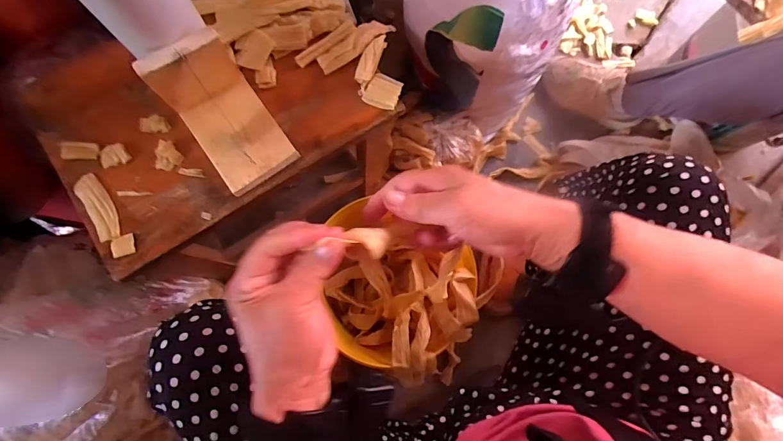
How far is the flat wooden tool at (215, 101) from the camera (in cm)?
37.6
